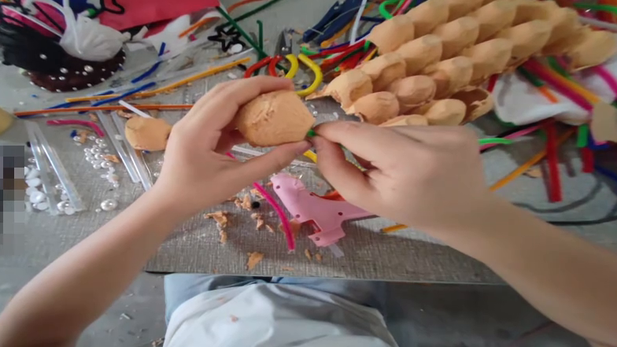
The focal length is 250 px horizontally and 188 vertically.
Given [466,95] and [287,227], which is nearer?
[287,227]

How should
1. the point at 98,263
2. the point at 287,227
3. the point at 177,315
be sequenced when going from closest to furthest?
the point at 98,263, the point at 287,227, the point at 177,315

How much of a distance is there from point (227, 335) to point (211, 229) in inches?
9.72

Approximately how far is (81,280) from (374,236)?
0.267 meters

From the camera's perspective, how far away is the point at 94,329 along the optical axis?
0.788 meters

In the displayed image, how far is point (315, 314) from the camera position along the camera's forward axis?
1.245 ft

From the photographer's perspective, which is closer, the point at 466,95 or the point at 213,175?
the point at 213,175

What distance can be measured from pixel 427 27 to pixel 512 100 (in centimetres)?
15.8

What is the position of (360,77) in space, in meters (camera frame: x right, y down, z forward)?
(0.054, -0.145, 0.316)

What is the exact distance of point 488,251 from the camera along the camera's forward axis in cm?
19.5

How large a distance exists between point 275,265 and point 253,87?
0.207 metres

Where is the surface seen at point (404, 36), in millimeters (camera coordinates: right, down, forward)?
(111, -225, 361)

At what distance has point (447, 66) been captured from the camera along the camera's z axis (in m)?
0.334

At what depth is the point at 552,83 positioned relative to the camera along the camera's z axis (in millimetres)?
380

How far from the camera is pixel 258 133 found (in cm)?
15.5

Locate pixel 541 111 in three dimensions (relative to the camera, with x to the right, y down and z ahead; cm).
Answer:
(24.5, -8.9, 35.2)

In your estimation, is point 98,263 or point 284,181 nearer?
point 98,263

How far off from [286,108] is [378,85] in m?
0.233

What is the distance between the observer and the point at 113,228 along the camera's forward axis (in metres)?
0.162

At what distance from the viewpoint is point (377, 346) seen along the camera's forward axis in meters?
0.315

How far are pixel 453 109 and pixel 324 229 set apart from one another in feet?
0.721

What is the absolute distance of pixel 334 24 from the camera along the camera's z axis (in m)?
0.430

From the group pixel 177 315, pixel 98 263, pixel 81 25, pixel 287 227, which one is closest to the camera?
pixel 98 263
